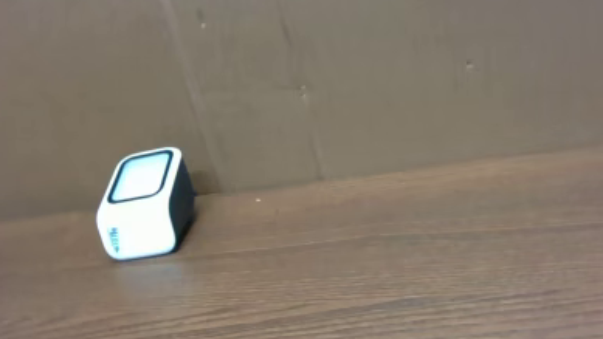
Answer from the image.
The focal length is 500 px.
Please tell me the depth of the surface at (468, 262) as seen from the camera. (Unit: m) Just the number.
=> 0.420
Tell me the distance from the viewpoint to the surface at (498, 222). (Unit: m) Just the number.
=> 0.468
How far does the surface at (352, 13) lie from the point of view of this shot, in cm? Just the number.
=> 56.9
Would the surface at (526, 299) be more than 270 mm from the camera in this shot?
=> Yes.
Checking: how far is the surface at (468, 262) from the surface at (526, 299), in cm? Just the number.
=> 6.5
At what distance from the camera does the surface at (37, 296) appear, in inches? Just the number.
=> 21.5
